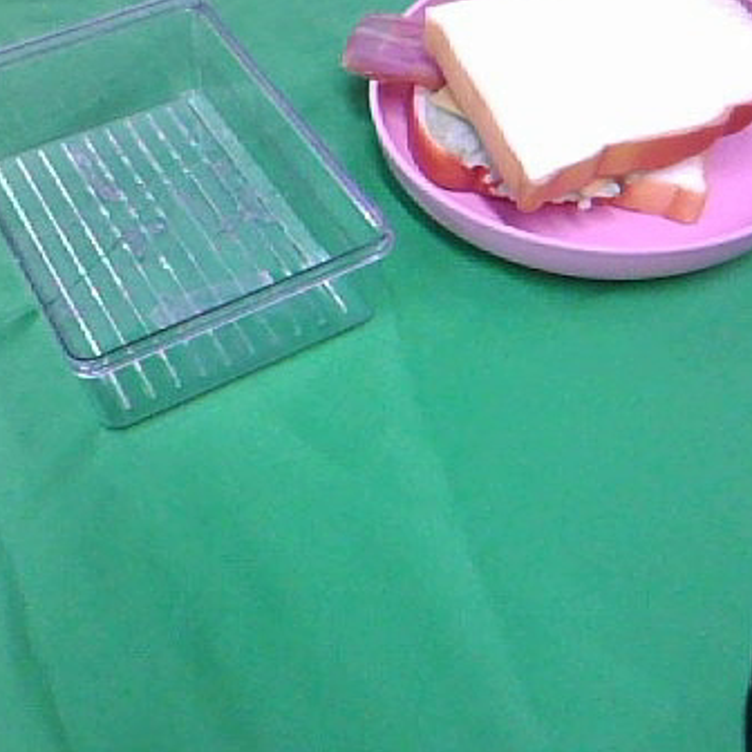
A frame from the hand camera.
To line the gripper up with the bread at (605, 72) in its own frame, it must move 27 mm up.
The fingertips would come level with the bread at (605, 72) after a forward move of 391 mm.
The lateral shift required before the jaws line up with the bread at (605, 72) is 126 mm to the right.
